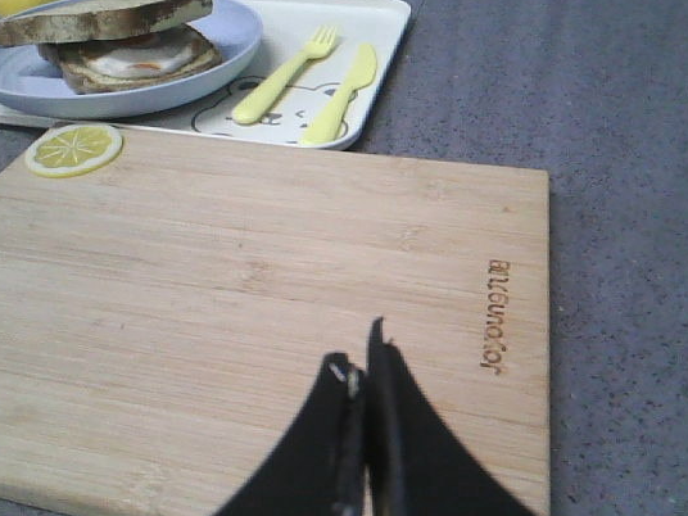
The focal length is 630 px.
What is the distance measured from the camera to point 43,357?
0.286 meters

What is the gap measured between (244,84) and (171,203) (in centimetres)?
17.0

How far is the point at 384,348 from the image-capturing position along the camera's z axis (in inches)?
4.53

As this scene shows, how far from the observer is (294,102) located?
471 mm

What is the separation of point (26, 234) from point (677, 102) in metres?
0.441

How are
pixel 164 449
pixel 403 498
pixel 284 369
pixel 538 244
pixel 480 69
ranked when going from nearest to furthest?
1. pixel 403 498
2. pixel 164 449
3. pixel 284 369
4. pixel 538 244
5. pixel 480 69

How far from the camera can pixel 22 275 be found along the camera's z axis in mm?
326

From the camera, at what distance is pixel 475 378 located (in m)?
0.267

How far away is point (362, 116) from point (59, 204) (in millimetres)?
200

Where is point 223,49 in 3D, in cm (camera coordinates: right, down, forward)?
(-10.0, -17.4, 52.1)

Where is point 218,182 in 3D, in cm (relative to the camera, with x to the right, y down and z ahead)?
(-7.5, -4.5, 37.6)

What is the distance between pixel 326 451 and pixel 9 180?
1.215 feet

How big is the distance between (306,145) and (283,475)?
35.1 centimetres

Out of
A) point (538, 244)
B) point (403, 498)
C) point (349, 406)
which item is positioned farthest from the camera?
point (538, 244)

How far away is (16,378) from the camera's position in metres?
0.279

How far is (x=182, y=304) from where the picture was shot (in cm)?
30.5

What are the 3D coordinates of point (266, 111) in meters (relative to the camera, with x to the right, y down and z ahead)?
(-0.057, -0.107, 0.457)

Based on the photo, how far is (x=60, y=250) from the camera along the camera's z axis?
33.7 cm

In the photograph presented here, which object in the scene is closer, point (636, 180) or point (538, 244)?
point (538, 244)

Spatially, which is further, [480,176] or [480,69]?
[480,69]

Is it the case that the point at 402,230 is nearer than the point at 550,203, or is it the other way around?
the point at 402,230

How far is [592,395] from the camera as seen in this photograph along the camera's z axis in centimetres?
27.8

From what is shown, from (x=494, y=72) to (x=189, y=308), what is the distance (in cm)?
32.6
